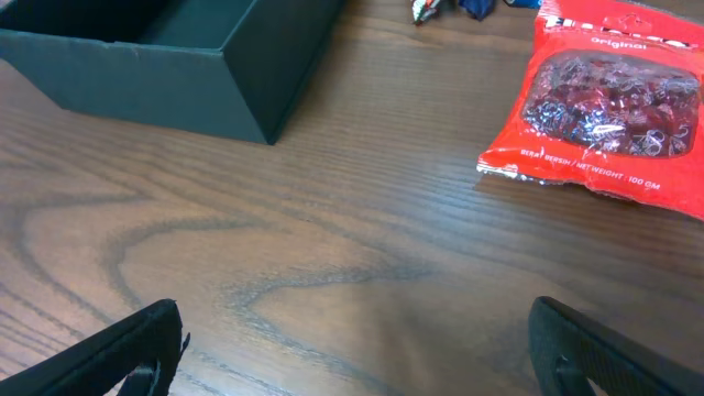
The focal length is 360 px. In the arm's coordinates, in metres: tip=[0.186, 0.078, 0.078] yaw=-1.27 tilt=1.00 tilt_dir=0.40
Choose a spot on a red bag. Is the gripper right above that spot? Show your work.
Red bag: at (602, 131)
Where the gripper would land: (377, 369)
Offset right in the image ≈ 0.121 m
Offset up in the image ≈ 0.104 m
Image right, in the arm's axes = (cos(yaw), sin(yaw)) = (cos(-1.27), sin(-1.27)) = (0.296, -0.955)
Image up, in the arm's axes = (-sin(yaw), cos(yaw)) = (0.955, 0.296)
Move = offset right × image right + offset up × image up = 0.121 × (0.296, -0.955) + 0.104 × (0.955, 0.296) = (0.135, -0.085) m
New position = tip + move = (0.186, 0.078) + (0.135, -0.085) = (0.321, -0.007) m
Length of the move = √(0.135² + (-0.085)²) = 0.160 m
Lined up (within 0.02 m)? 0.160 ≥ 0.02, so no
